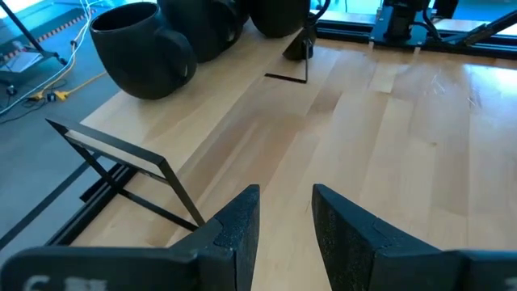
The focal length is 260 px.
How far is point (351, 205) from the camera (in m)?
0.084
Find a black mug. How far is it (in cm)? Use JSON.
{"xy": [146, 52], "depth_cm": 31.3}
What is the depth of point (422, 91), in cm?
53.6
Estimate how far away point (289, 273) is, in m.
0.338
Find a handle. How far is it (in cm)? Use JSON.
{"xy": [174, 47], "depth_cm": 31.4}
